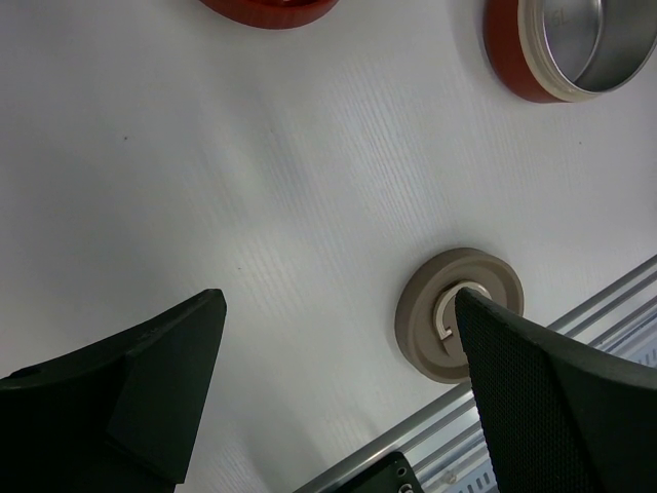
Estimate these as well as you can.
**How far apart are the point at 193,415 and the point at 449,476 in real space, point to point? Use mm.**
Best guess: 354 mm.

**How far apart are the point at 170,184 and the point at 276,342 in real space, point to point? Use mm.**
Best guess: 133 mm.

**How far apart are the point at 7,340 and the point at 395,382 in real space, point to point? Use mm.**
Best guess: 276 mm.

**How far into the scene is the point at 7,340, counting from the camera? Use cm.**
About 23.7 cm.

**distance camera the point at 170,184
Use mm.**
The point at 170,184 sits about 247 mm away.

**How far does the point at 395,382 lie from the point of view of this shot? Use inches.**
That's 13.5 in.

